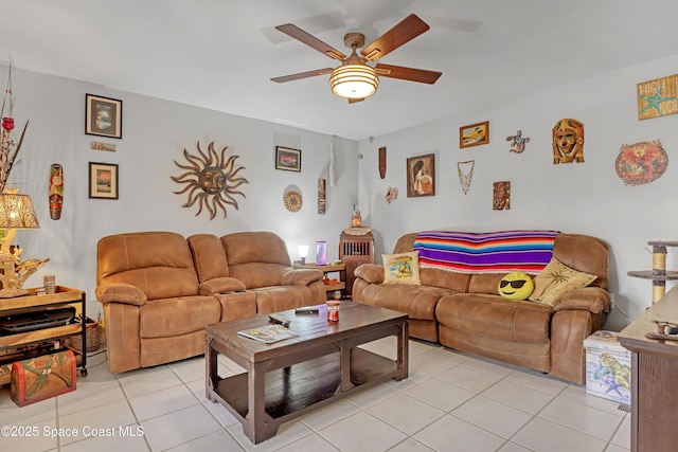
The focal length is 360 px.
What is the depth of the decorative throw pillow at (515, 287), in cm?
318.4
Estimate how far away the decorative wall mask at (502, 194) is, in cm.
393.6
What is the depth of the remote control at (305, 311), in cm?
271.5
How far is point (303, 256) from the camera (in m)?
4.738
